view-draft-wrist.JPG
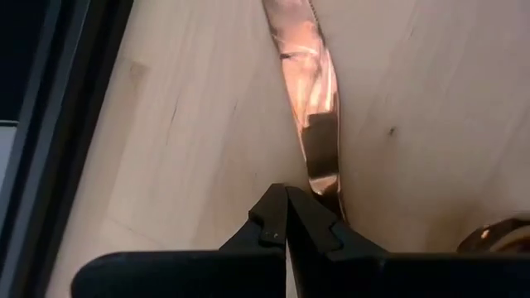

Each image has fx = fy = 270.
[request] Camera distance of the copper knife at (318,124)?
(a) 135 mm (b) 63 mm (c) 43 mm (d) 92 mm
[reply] d
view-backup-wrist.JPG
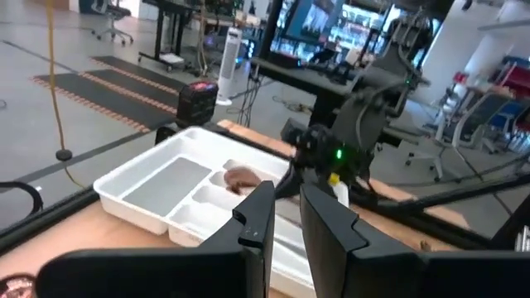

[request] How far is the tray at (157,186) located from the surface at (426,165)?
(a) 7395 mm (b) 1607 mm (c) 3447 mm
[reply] c
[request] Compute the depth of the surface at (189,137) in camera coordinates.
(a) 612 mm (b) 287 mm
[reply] a
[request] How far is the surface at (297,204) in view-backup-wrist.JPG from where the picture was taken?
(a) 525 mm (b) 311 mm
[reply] a
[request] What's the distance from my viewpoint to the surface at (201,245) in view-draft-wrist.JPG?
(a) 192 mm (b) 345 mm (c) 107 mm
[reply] c
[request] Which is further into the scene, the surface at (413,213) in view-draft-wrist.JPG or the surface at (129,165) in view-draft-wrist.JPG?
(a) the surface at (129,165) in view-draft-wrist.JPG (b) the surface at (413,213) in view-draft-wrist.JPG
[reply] a
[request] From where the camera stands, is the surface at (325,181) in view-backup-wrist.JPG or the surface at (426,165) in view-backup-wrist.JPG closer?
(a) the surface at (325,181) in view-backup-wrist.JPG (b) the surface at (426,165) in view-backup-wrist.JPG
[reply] a
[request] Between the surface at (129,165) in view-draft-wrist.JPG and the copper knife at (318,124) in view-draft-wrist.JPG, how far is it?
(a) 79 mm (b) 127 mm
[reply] a
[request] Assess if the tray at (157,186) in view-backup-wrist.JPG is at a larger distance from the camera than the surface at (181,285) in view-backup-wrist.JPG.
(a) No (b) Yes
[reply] b
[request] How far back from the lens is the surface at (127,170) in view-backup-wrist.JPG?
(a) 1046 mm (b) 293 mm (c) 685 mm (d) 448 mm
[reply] d
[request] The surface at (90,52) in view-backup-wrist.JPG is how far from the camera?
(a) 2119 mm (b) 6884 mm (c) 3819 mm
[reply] c
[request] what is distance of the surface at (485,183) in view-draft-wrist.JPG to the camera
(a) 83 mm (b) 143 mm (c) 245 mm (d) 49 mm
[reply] a
